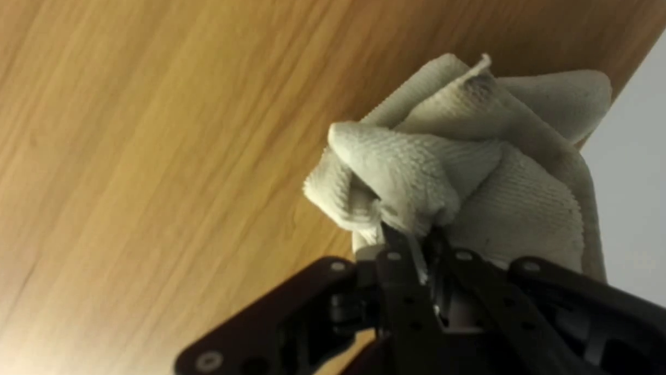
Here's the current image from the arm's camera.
In camera coordinates, the crumpled off-white towel seen at column 502, row 179 has a depth of 0.156 m.
The range from the camera to the surface at column 374, row 19 is 0.177 m.
In this image, the depth of the surface at column 425, row 155 is roughly 0.144 m.
The range from the camera to the surface at column 19, row 179 is 0.178 m.
Checking the surface at column 274, row 364 against the surface at column 565, row 76, the farther from the camera turns out to be the surface at column 565, row 76.
The camera sees the surface at column 228, row 63 at a depth of 0.175 m.
